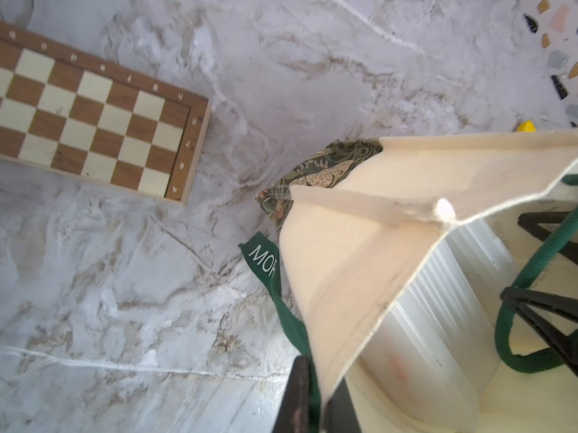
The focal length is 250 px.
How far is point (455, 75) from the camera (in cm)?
44.7
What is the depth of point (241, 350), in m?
0.309
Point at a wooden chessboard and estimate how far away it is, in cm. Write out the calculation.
Position in the image: (63, 111)
Opposite edges: (55, 170), (90, 55)
Size in the image = √((90 - 55)² + (170 - 55)²) = 120 px
True size ≈ 11.8 cm
Distance = focal length · true size / size in the image = 250 · 11.8 / 120 = 24.6 cm
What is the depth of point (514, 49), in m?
0.498
